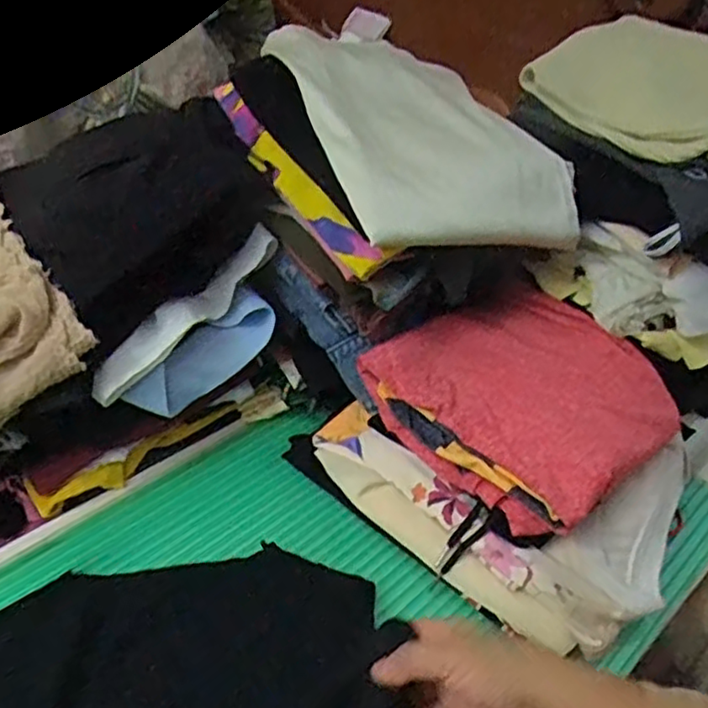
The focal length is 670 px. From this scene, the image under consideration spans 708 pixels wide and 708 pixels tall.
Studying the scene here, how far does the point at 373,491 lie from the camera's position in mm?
618

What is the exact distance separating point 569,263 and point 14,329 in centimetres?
51.8

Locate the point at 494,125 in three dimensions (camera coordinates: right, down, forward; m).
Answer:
(0.133, -0.216, 0.637)

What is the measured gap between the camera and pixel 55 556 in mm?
595

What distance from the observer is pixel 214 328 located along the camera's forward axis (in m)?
0.638

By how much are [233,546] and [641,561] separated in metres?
0.362

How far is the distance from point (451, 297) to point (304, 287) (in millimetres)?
147

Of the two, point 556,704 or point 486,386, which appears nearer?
point 556,704

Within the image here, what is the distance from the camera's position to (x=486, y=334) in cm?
67.3

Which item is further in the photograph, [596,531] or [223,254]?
[223,254]

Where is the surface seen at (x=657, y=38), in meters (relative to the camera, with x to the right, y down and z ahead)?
(0.301, -0.314, 0.670)

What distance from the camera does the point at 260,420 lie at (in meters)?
0.707

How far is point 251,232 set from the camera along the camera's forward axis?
0.642 metres

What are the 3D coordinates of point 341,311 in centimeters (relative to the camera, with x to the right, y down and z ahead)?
(-1.1, -4.0, 63.6)

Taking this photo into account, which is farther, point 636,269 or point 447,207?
point 636,269

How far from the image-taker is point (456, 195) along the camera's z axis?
58.2 centimetres

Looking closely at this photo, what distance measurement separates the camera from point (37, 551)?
595 millimetres

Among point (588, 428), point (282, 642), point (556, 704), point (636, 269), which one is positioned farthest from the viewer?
point (636, 269)

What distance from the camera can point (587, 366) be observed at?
643 mm

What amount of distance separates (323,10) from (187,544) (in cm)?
81.5

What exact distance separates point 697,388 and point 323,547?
0.480 meters

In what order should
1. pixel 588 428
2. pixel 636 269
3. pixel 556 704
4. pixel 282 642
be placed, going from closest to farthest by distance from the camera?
pixel 556 704
pixel 282 642
pixel 588 428
pixel 636 269

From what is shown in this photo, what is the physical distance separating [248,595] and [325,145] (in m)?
0.384
